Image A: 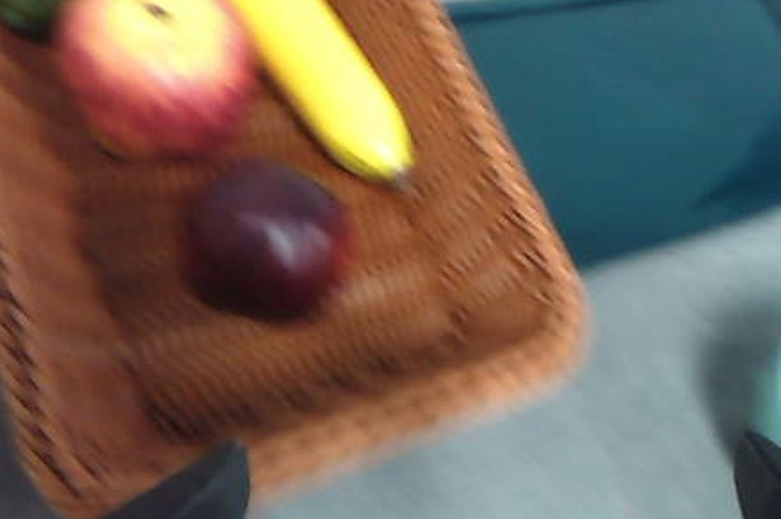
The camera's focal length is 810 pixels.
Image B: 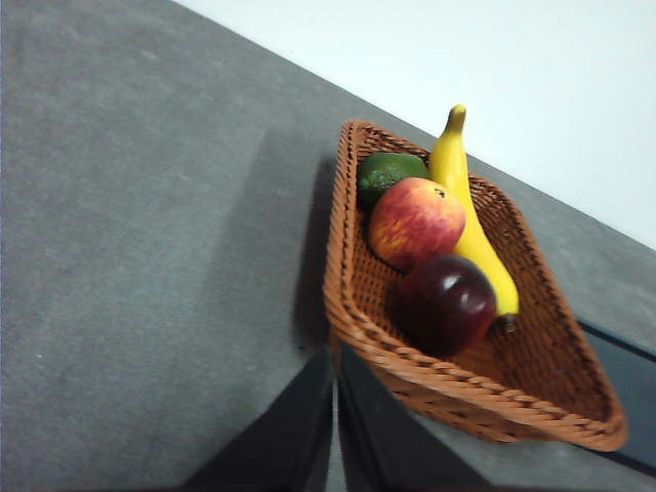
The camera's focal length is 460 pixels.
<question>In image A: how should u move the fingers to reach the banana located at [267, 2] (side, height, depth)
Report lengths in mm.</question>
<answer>left by 97 millimetres, up by 55 millimetres, forward by 254 millimetres</answer>
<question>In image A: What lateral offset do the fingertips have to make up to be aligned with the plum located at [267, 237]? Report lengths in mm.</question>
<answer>left by 80 millimetres</answer>
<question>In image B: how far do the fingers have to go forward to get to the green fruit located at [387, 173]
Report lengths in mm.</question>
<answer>283 millimetres</answer>
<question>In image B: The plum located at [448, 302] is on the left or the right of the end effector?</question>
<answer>right</answer>
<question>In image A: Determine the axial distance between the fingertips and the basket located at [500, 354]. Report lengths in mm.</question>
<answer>167 millimetres</answer>
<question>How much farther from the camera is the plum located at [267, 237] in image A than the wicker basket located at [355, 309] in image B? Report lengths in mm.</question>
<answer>53 millimetres</answer>
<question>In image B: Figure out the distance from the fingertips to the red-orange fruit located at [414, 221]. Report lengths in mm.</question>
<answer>225 millimetres</answer>
